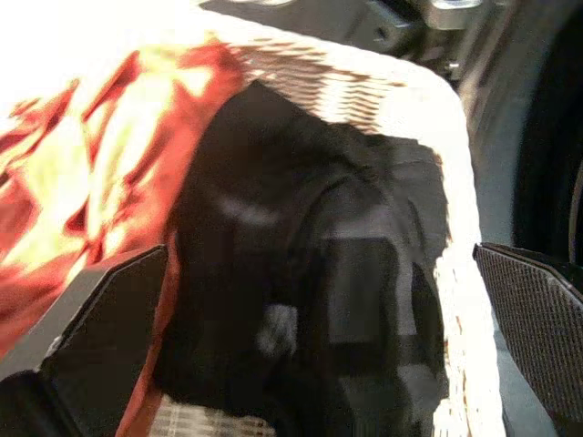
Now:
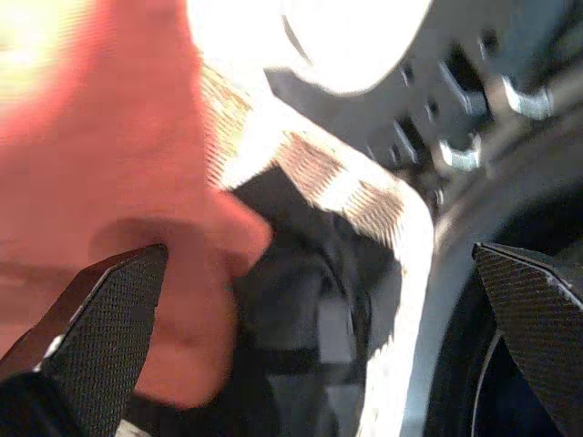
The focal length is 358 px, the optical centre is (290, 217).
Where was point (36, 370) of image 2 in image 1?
on the gripper
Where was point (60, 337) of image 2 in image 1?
on the gripper
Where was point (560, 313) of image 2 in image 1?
on the gripper
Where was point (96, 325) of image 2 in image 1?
on the gripper
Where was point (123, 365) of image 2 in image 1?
on the gripper
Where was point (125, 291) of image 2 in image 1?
on the gripper
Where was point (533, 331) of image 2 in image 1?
on the gripper
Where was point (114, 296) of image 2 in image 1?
on the gripper
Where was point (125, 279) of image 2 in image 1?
on the gripper
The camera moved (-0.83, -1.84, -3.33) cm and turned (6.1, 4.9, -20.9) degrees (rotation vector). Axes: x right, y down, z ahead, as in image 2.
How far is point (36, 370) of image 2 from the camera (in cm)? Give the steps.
In image 1: it moves with the camera, so can't triangulate
Estimated depth ~ 5.1 cm
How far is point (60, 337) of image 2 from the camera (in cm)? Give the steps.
In image 1: it moves with the camera, so can't triangulate
Estimated depth ~ 5.7 cm
